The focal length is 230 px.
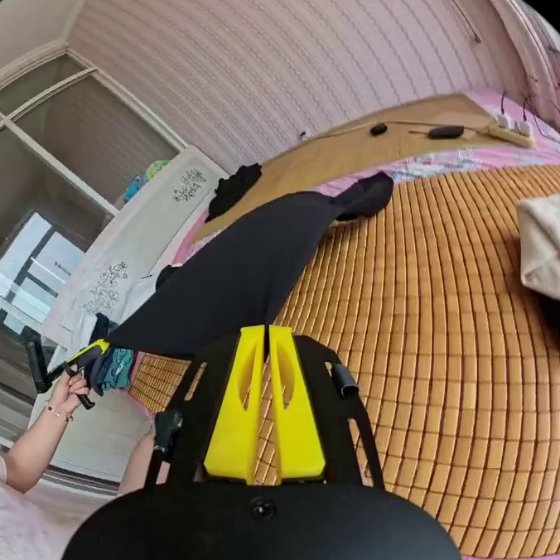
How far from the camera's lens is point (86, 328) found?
2.368 ft

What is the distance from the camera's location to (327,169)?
3.177 ft

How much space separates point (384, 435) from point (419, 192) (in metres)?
0.58

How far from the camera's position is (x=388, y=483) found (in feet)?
0.68

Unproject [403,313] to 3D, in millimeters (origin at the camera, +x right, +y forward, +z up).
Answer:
(217, 372, -51)

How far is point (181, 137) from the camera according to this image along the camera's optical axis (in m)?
1.72

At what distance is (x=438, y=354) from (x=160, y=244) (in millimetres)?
1553

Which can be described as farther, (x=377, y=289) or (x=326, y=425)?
(x=377, y=289)

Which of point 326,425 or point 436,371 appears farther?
point 436,371

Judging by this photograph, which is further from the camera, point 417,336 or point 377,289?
point 377,289

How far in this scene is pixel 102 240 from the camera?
3.809 ft

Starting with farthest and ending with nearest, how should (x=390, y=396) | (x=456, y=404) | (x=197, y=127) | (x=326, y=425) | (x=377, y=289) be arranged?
(x=197, y=127), (x=377, y=289), (x=390, y=396), (x=456, y=404), (x=326, y=425)

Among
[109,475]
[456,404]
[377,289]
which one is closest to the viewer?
[456,404]

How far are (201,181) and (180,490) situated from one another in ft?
6.50

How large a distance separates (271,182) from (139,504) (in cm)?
139.2

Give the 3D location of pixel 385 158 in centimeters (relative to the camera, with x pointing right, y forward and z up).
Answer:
(38.4, 76.1, 45.6)

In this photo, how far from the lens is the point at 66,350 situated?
91.0cm

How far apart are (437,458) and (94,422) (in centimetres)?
171.5

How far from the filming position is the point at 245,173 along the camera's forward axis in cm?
159.8

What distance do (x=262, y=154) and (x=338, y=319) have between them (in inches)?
66.31

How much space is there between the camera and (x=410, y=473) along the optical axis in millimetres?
204

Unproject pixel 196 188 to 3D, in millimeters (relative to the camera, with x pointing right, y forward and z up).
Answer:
(-624, 1684, 727)

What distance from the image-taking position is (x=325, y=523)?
0.03 meters
